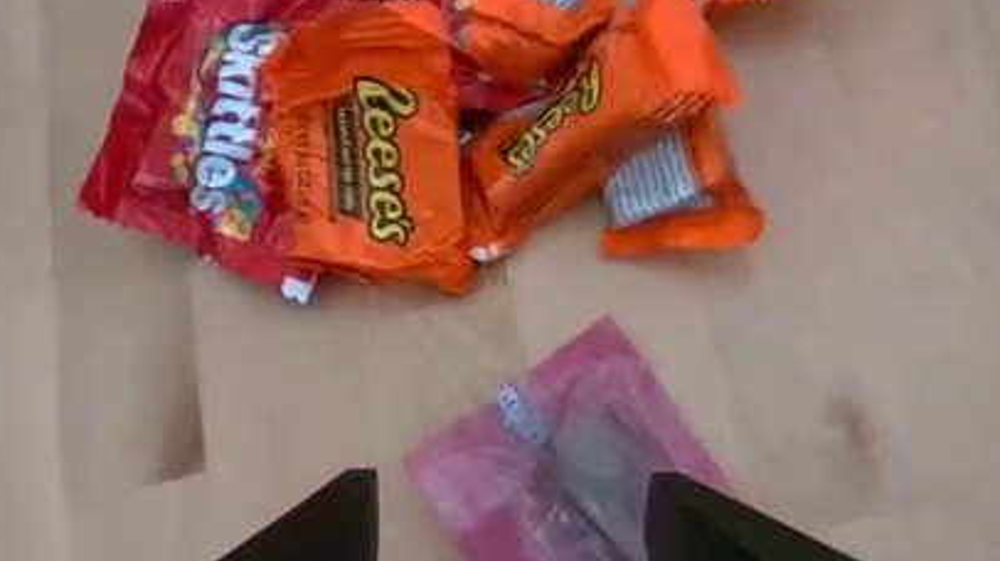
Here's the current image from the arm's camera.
Distance from the claw tips to the flat orange shiny wrapper at pixel (368, 158) is estimated at 13.3 centimetres.
The separation between the fingertips and the red shiny packet at pixel (183, 131) measures 16.6 centimetres.
